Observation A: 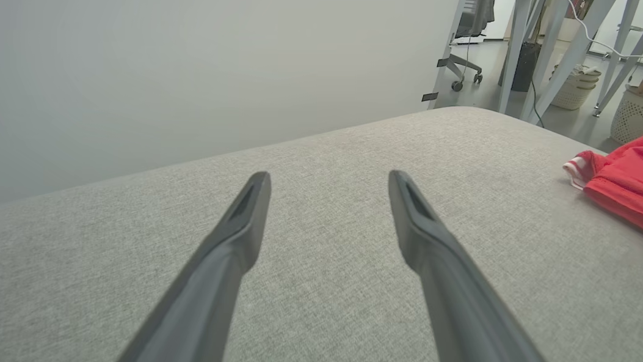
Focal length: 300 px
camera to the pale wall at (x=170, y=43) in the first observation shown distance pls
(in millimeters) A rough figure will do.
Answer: 418
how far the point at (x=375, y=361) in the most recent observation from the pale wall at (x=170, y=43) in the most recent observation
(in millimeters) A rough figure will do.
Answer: 467
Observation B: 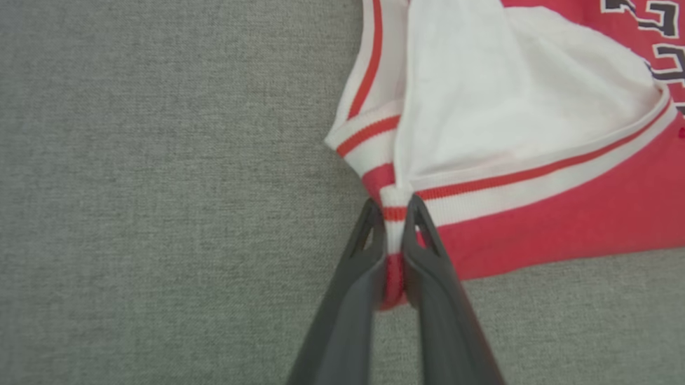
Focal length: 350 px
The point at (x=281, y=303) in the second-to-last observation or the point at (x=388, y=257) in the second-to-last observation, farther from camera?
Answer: point at (x=388, y=257) in the second-to-last observation
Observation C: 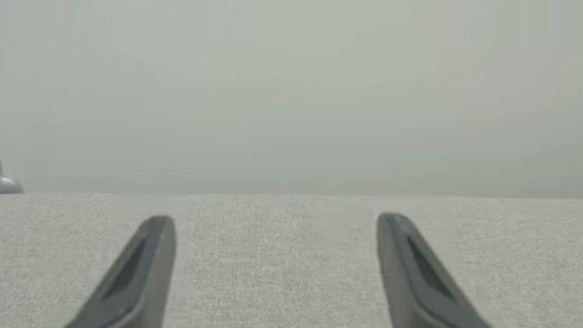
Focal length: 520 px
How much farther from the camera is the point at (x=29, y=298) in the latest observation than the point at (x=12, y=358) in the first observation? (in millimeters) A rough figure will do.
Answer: 180
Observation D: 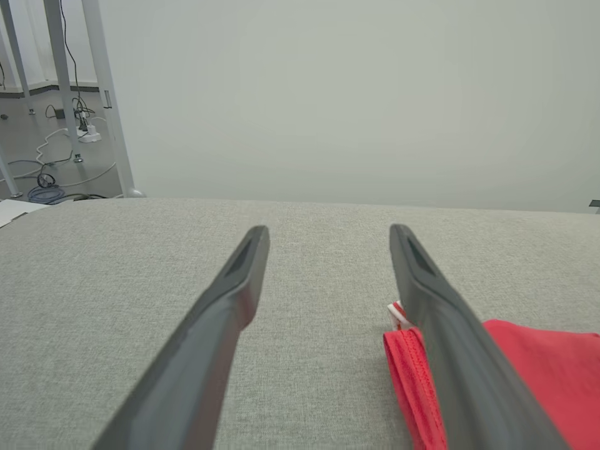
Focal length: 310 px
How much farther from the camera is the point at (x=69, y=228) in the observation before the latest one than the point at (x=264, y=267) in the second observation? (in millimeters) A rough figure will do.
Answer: 256
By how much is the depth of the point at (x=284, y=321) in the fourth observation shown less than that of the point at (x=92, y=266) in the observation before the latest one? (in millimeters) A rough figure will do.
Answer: 87
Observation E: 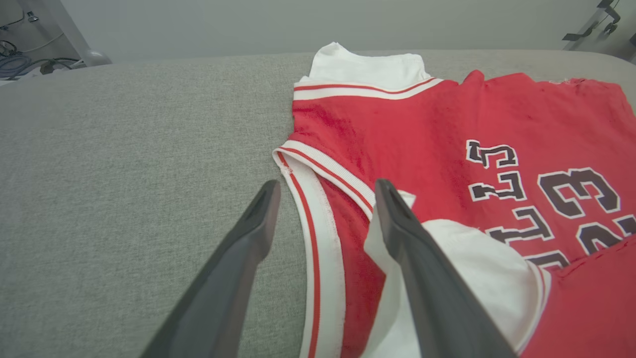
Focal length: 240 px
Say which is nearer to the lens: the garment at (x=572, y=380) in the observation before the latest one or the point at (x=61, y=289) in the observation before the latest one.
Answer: garment at (x=572, y=380) in the observation before the latest one
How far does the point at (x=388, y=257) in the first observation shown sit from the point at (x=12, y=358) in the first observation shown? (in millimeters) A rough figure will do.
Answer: 205
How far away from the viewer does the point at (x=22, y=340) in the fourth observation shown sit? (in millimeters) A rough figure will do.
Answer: 236
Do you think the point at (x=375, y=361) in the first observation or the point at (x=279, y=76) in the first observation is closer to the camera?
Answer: point at (x=375, y=361) in the first observation
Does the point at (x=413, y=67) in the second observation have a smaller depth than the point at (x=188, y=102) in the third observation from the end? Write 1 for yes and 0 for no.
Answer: 1
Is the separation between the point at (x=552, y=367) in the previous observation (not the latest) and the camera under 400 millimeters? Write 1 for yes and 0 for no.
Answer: 1
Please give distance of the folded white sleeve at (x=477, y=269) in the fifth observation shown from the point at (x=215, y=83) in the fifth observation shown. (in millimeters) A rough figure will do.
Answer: 265
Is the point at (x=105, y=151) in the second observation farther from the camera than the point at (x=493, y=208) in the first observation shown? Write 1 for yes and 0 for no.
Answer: 0
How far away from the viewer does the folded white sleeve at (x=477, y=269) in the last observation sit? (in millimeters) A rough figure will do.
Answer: 135
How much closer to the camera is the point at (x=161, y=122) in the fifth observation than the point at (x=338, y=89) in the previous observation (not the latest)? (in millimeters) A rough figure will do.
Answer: 378
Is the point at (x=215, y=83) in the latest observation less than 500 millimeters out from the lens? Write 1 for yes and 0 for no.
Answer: 1
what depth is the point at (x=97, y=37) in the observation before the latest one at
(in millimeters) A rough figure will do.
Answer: 536
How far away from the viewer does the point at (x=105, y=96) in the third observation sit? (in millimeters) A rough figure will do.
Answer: 652
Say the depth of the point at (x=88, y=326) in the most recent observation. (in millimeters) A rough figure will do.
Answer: 123
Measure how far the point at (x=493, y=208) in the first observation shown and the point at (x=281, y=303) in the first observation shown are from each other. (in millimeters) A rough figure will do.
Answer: 203
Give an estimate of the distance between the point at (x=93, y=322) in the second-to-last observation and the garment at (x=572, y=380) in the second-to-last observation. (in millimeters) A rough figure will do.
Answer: 353
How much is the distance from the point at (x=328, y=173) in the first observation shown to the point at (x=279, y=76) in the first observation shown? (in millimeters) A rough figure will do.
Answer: 321
